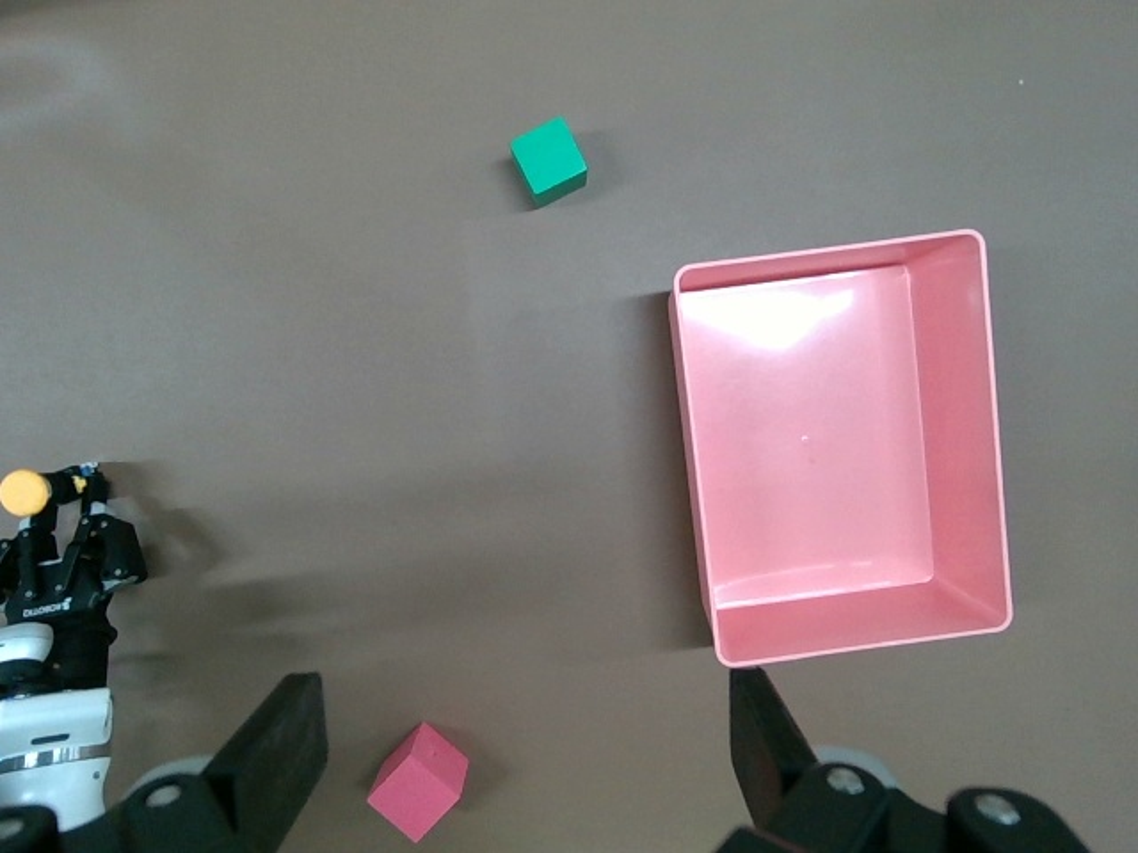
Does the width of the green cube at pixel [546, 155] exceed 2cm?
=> Yep.
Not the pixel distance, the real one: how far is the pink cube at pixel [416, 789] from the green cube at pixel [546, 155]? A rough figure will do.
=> 55cm.
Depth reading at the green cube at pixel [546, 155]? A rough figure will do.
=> 57cm.
